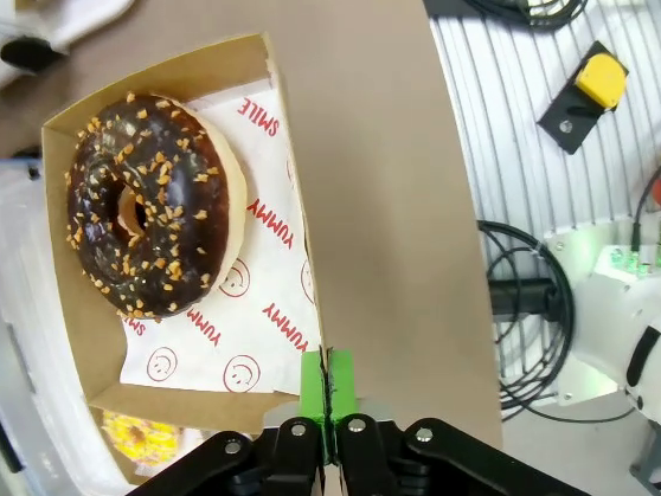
point <445, 181> or the yellow donut at <141, 437> farther away: The yellow donut at <141, 437>
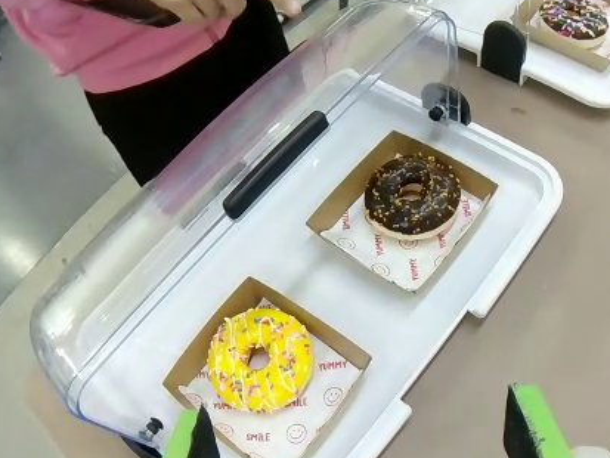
the yellow donut at <260, 356> or point <533, 36> farther away: Point <533, 36>
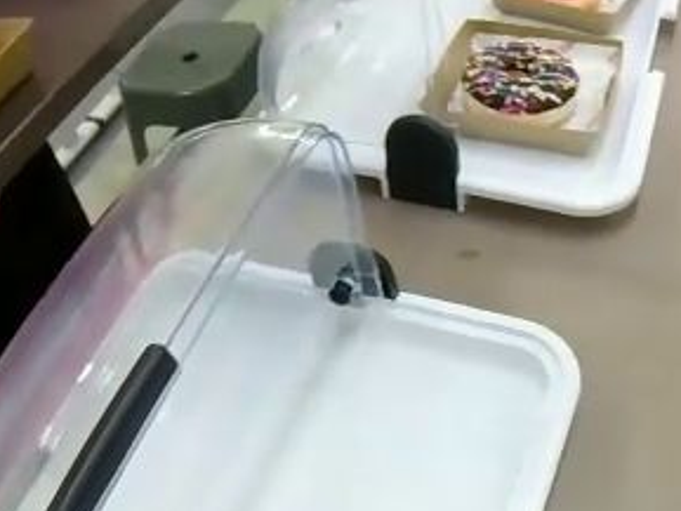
point <126, 443> or point <359, 314> farther away: Point <359, 314>
